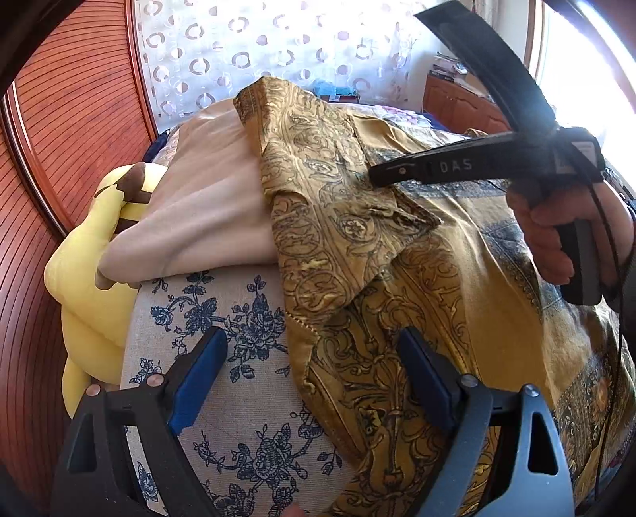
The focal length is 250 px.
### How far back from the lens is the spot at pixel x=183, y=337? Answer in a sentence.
I'd estimate 115 millimetres.

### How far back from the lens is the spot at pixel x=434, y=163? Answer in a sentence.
I'd estimate 132 millimetres.

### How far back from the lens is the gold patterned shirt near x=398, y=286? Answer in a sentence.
I'd estimate 130 millimetres.

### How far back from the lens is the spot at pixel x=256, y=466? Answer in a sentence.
I'd estimate 78 millimetres.

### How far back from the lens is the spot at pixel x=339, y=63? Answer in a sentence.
I'd estimate 1422 millimetres.

